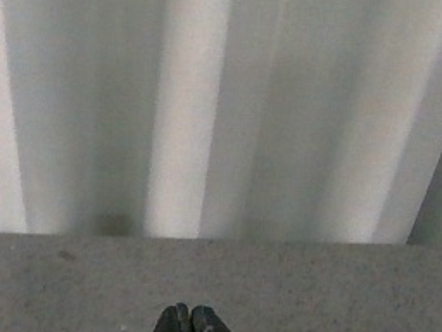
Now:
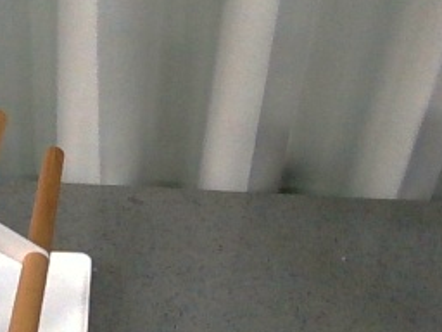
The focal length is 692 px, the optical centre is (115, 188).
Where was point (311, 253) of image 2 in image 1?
[269, 322]
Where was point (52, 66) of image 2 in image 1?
out of view
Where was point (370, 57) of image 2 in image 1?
[339, 86]
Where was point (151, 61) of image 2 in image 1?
[80, 95]
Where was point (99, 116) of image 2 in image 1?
[20, 162]
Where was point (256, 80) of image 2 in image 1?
[204, 118]
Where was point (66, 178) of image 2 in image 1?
out of view
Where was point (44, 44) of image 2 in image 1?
out of view
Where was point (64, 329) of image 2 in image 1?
out of view
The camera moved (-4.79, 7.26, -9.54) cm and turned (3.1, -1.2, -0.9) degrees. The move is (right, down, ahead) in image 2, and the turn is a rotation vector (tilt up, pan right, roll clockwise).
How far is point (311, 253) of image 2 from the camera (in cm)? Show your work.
Match in image 1: (269, 322)
Lens distortion: small
Corrected for the turn = (269, 322) rotated by (-3.1, 1.2, 0.9) degrees = (284, 365)
Parallax in y = 365 - 253 = 112 px
Pixels from centre = 365 - 188 = 177 px
Depth = (focal length · move down - pixels from centre · move ahead) / parallax = (692 · 7.26 - 177 · (-9.54)) / 112 = (5023.92 - (-1688.58)) / 112 = 6712.5 / 112 = 59.9 cm
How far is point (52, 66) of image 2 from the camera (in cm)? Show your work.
Match in image 1: out of view, so can't triangulate
Depth ≈ 64.4 cm
